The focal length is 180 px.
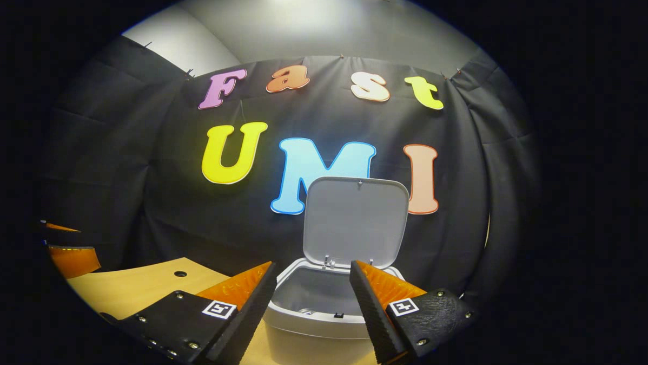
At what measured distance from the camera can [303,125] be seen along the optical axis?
24.28 inches

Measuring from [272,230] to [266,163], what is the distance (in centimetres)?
27.0

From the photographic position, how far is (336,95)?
2.100 feet

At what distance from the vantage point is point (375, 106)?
623 millimetres

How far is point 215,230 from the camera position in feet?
1.79

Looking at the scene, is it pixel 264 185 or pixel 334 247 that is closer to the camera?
pixel 334 247

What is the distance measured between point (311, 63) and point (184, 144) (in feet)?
2.56

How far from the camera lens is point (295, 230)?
54.8 centimetres

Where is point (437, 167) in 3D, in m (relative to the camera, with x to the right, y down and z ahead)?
(0.448, -0.074, 0.571)

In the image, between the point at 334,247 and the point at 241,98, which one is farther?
the point at 241,98

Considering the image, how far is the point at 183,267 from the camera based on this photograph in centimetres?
44.3

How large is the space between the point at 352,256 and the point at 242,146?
57.3 centimetres

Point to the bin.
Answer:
[318, 336]

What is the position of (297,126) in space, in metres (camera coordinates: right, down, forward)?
(-0.097, -0.242, 0.617)

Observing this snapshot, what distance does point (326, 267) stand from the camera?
299 mm

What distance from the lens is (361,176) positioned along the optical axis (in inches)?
22.38

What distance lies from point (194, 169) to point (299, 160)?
1.527ft

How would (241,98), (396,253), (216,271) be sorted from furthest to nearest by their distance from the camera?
(241,98), (216,271), (396,253)
